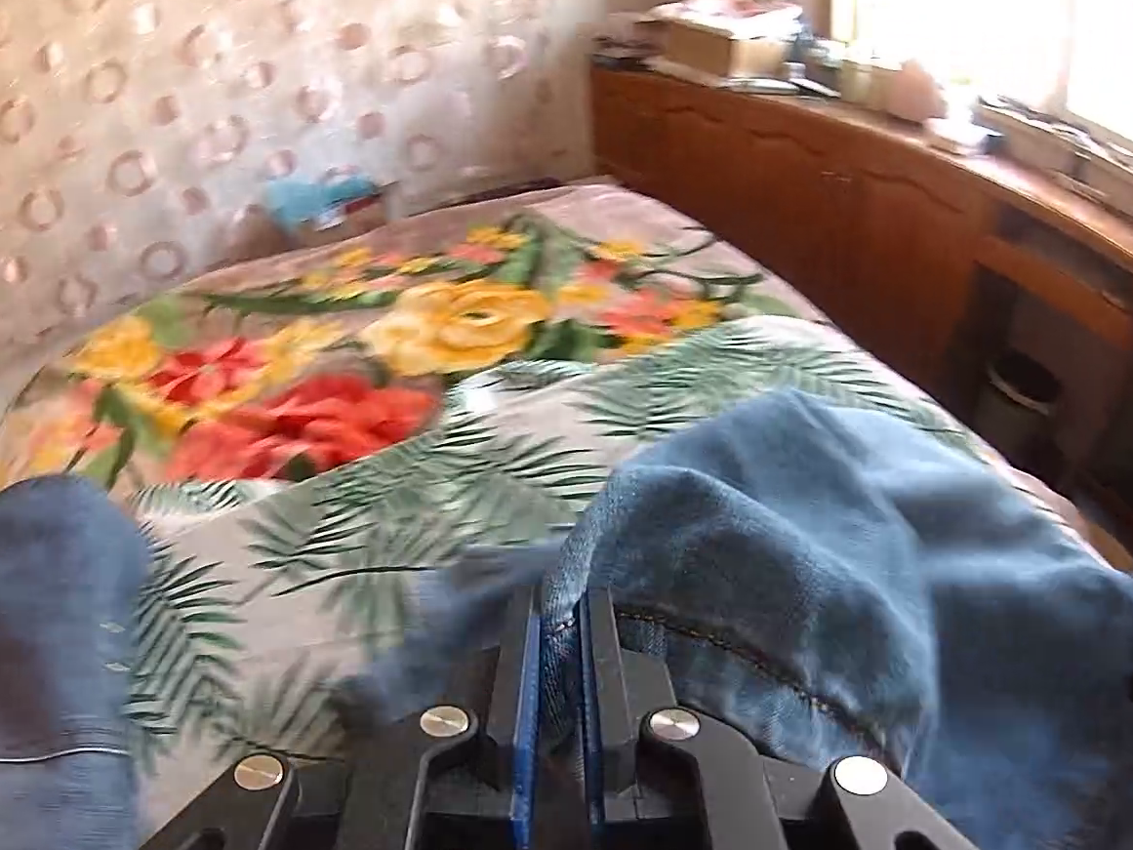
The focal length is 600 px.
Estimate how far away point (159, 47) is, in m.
1.097
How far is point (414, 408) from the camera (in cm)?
78.3
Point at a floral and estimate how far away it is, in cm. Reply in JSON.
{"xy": [469, 325], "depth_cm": 92.0}
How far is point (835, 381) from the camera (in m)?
0.365
